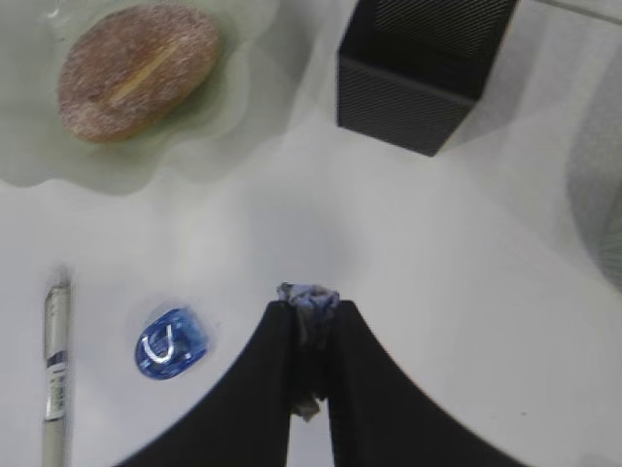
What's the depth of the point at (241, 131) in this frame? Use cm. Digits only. 33.8
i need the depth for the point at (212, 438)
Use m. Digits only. 0.066
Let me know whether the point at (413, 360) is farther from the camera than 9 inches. Yes
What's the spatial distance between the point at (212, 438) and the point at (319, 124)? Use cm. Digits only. 28.5
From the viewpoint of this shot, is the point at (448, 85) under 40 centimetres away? Yes
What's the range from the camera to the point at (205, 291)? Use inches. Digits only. 12.8
